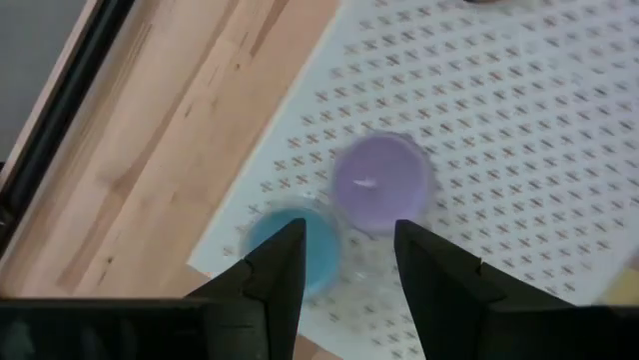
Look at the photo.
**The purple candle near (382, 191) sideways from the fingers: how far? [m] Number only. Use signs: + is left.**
-0.020

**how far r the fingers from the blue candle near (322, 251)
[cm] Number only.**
6.1

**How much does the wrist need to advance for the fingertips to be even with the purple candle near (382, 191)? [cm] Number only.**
5.6

